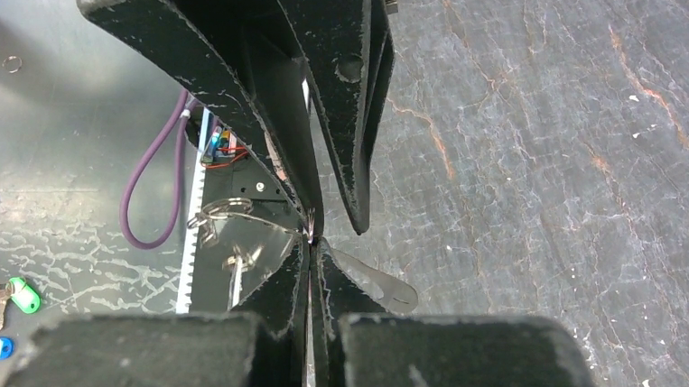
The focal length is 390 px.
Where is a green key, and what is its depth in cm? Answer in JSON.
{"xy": [25, 298], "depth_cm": 42.4}
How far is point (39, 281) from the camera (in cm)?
43.4
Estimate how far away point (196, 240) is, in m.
0.435
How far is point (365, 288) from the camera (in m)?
0.417
